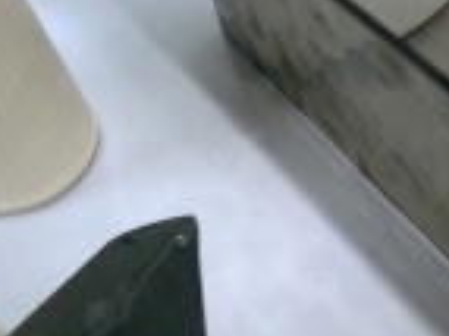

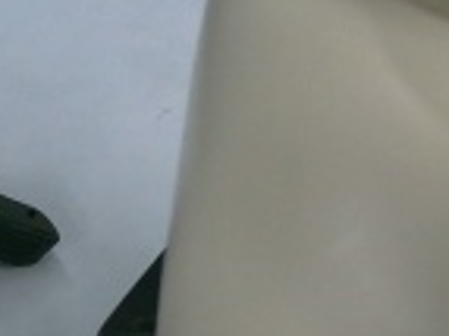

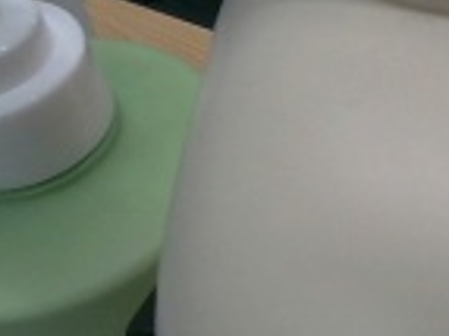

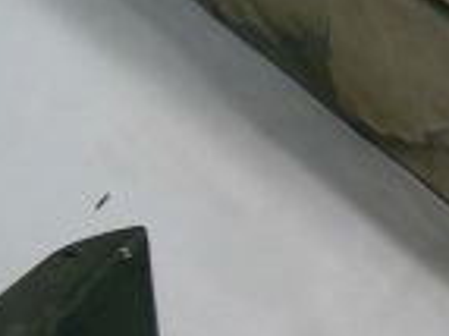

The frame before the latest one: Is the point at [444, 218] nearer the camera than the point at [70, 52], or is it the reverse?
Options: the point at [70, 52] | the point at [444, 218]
the point at [444, 218]
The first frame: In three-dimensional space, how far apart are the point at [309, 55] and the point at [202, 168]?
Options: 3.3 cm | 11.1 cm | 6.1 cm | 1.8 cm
6.1 cm
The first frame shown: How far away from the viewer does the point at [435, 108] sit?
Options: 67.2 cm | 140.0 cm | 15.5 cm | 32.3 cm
15.5 cm
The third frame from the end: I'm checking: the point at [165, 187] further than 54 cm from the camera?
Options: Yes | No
No
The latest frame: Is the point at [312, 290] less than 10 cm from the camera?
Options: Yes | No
No
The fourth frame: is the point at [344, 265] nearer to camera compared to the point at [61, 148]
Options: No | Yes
Yes
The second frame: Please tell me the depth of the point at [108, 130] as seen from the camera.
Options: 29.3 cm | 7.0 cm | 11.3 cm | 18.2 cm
29.3 cm
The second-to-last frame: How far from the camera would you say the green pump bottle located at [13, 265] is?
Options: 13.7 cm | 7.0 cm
13.7 cm
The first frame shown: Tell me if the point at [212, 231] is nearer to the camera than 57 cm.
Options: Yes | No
Yes
